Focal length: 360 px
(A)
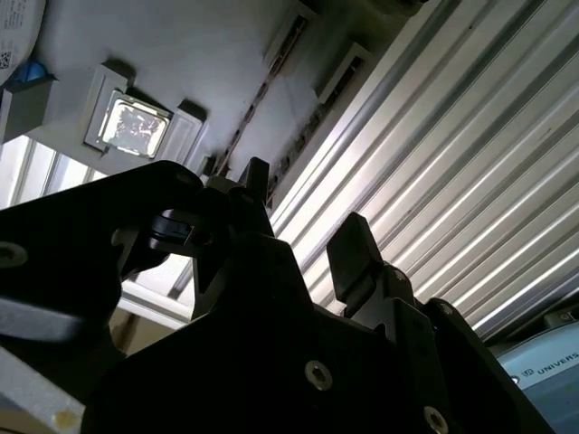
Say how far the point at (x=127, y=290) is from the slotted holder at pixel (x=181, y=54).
20.6cm

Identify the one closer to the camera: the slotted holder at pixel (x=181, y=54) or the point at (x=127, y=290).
the slotted holder at pixel (x=181, y=54)

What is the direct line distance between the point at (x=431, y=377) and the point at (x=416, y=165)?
19.6cm

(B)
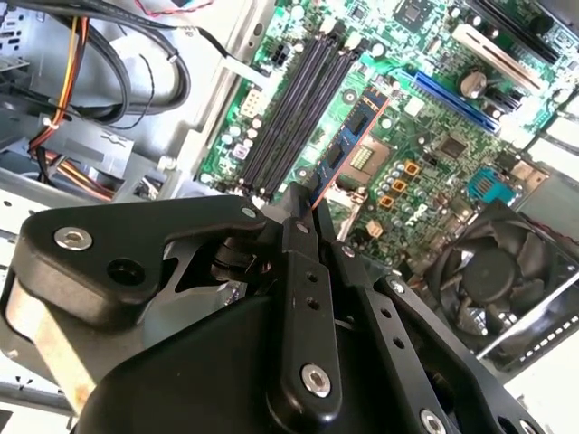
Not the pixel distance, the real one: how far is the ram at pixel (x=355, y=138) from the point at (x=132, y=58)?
21.0cm

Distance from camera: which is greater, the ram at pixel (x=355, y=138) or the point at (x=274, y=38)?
the point at (x=274, y=38)

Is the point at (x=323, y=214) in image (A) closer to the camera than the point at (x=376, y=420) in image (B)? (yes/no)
no

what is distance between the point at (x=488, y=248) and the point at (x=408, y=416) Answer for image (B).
24.7cm

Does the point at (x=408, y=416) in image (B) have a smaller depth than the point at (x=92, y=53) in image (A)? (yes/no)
yes

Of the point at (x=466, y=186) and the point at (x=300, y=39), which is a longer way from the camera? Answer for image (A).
the point at (x=466, y=186)

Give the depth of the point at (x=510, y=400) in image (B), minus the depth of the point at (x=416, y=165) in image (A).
-16.6cm

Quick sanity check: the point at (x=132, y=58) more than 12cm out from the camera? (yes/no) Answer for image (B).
yes

